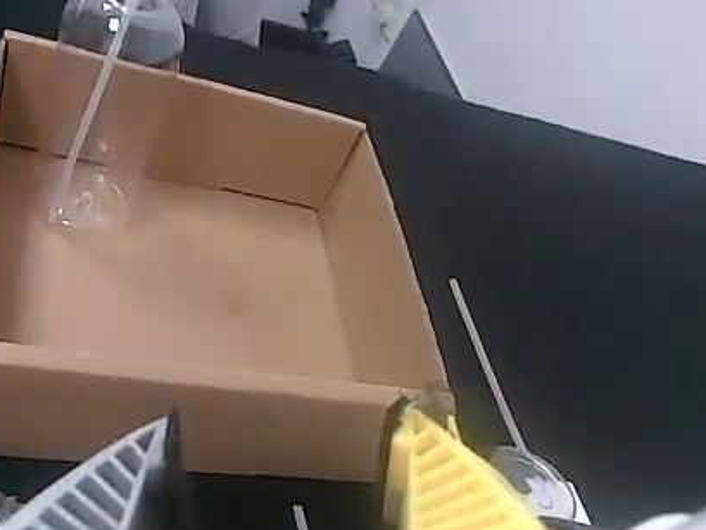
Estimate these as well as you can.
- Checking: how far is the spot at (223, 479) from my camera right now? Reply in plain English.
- The depth is 26.0 centimeters.
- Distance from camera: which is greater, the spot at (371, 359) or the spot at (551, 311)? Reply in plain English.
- My answer is the spot at (551, 311).
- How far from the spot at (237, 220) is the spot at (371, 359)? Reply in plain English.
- Around 9.3 centimeters.
